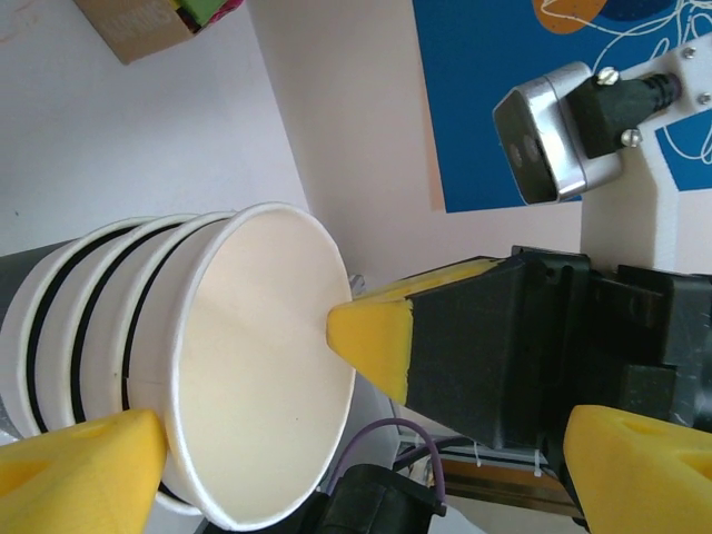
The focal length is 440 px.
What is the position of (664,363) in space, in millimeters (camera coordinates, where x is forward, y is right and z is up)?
(109, 77, -24)

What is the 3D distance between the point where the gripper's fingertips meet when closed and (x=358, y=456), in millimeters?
504

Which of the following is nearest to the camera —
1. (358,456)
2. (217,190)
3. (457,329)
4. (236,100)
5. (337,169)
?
(457,329)

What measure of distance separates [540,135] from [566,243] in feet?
1.209

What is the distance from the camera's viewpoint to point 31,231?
216mm

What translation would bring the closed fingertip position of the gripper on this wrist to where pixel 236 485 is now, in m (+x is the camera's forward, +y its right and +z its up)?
(0.031, -0.036, -0.028)

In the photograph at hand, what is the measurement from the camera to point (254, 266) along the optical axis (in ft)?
0.487

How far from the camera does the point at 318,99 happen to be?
483 millimetres

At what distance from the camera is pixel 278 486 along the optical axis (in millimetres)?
129

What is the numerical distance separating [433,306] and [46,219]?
0.206 meters

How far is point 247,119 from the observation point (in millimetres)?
376

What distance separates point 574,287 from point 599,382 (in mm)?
30

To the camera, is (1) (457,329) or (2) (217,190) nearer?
(1) (457,329)

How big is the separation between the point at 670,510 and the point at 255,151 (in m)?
0.376

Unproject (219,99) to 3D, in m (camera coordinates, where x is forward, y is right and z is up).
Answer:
(0.345, -0.108, 0.132)

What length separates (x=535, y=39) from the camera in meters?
0.390

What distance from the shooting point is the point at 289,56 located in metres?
0.469

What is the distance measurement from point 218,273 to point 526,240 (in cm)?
41.3

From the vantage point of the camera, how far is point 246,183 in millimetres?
373

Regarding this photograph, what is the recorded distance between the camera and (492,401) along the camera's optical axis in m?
0.136

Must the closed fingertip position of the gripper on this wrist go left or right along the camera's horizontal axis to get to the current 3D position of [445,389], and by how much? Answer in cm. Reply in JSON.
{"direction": "right", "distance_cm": 2.7}

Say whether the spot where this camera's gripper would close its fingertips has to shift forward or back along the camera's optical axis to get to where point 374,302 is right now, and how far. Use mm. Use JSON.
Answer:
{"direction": "forward", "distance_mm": 53}

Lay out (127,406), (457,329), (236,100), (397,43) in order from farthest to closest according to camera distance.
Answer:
(397,43), (236,100), (457,329), (127,406)

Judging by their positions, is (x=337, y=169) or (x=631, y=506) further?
(x=337, y=169)

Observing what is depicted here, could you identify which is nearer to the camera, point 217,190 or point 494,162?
point 217,190

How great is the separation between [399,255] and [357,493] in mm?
309

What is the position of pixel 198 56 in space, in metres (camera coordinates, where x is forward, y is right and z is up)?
(0.326, -0.119, 0.158)
